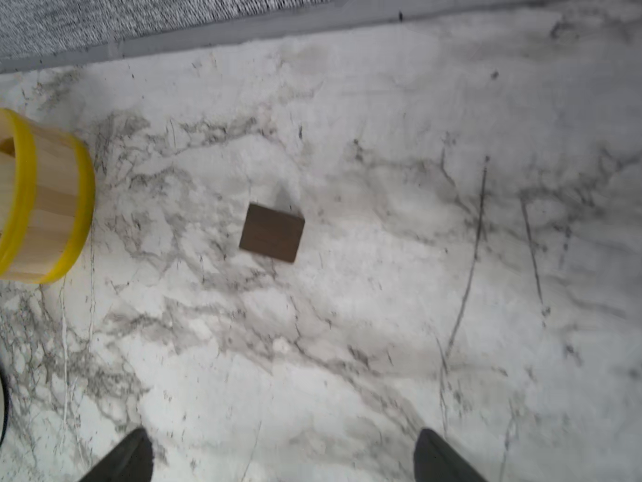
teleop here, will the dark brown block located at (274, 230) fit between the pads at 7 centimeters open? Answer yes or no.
yes
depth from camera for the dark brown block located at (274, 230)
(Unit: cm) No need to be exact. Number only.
20
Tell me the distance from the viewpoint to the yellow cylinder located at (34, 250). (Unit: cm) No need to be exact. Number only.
30
